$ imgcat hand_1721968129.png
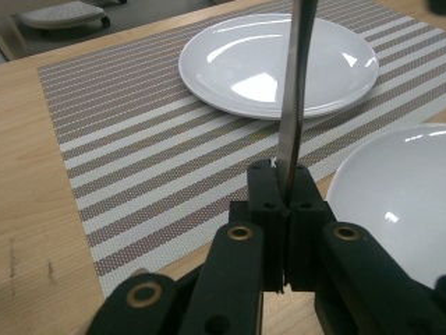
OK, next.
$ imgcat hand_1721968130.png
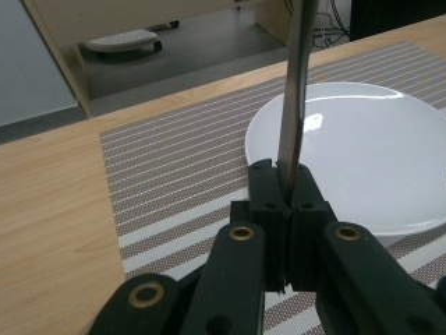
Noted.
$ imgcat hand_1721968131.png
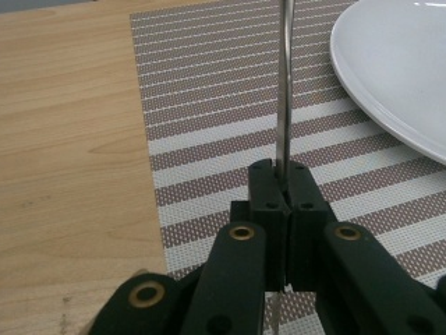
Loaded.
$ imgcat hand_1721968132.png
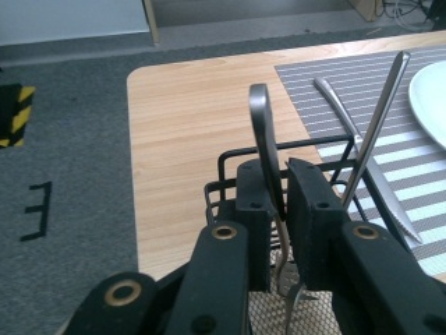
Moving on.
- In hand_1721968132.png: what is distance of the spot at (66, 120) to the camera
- 116.9 cm.
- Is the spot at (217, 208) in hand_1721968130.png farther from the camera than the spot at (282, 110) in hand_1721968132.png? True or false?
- False.
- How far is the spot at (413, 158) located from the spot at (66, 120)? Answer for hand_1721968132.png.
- 117.6 cm.
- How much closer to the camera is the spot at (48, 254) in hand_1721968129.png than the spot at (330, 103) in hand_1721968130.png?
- 12.5 cm.
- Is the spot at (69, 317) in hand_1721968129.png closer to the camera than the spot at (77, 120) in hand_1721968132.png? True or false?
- True.
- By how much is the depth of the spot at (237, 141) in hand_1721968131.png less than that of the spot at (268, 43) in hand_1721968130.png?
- 159.2 cm.
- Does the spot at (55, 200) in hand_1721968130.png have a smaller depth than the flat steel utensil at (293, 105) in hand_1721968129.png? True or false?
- False.
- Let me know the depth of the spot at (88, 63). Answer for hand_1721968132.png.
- 136.5 cm.
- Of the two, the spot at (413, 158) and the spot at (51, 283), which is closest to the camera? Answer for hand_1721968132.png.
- The spot at (413, 158).
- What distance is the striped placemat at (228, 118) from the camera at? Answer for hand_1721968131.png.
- 18.9 cm.
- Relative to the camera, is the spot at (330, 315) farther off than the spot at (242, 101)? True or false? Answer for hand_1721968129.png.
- False.
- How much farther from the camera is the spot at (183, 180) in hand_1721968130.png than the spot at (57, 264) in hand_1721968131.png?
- 14.3 cm.
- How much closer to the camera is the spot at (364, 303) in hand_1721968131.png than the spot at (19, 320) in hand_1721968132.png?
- 73.5 cm.
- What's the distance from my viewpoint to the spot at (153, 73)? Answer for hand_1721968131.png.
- 21.8 cm.
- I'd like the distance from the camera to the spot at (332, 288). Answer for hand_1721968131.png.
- 6.9 cm.
